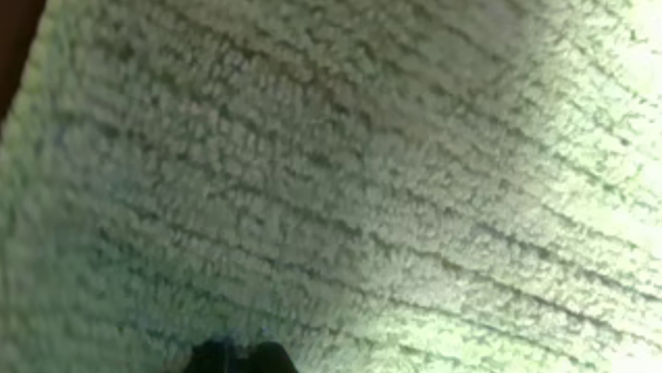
Guess how far the point at 271,36 is from the lens. Measure in m. Just the number.
Answer: 0.077
Which is at less depth: the point at 563,292 or the point at 382,190?
Answer: point at 382,190
Depth reading at the point at 596,251 (m)? Just the number.
Answer: 0.123
Is the gap between the camera and the point at 177,219 smaller than 0.03 meters?
Answer: no
